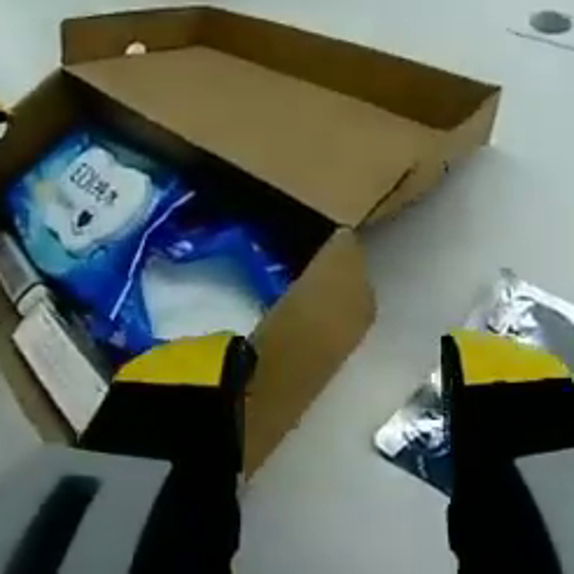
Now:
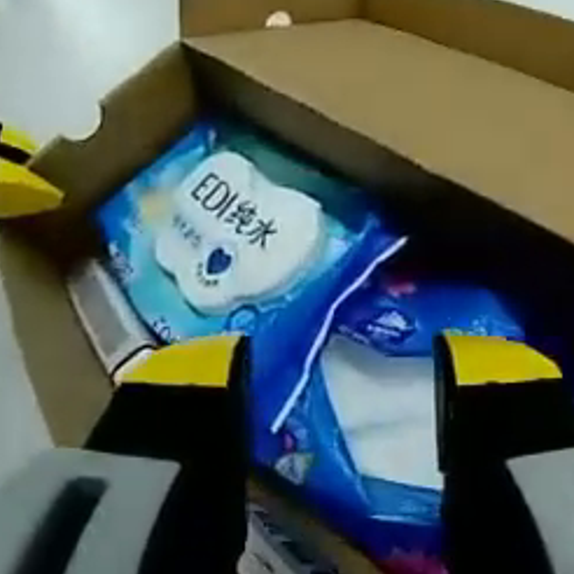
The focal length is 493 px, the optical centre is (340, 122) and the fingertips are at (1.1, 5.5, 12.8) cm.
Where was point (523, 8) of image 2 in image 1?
[316, 34]
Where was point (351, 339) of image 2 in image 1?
[156, 256]
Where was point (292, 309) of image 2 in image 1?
[126, 243]
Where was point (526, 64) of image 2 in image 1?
[311, 75]
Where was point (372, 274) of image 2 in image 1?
[170, 215]
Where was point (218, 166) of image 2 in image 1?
[88, 158]
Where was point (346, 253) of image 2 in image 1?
[158, 204]
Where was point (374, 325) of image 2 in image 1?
[171, 247]
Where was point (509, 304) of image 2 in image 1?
[253, 231]
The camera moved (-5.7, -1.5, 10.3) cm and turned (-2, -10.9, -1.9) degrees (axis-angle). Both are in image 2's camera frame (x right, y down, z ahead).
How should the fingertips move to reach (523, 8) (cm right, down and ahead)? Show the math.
In image 1: (316, 34)
Lens distortion: too large to triangulate
Depth by eye ≈ 27.4 cm
Right of the camera ≈ 11.0 cm
Down from the camera ≈ -6.8 cm
From the fingertips = (right, down, depth) - fingertips = (11.0, -6.8, 27.4) - (1.1, 5.5, 12.8) = (9.9, -12.3, 14.6) cm
Is that point where the fingertips would close? no
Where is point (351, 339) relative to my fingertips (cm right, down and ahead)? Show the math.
In image 1: (156, 256)
Lens distortion: noticeable, but triangulation still works here
With the camera's turn undone = (156, 256) rotated by (2, 10.9, 1.9) degrees = (254, 227)
Disparity in y = 227 - 339 = -112 px
Pixels from centre = 227 - 122 = 105 px
Depth = (focal length · move down - pixels from centre · move ahead) / disparity = (493 · (-1.5) - 105 · 10.3) / (-112) = (-739.5 - 1081.5) / (-112) = -1821 / (-112) = 16.3 cm
Right of the camera ≈ 0.4 cm
Down from the camera ≈ 7.7 cm
From the fingertips = (right, down, depth) - fingertips = (0.4, 7.7, 16.3) - (1.1, 5.5, 12.8) = (-0.7, 2.2, 3.5) cm
Is that point where the fingertips would close? no
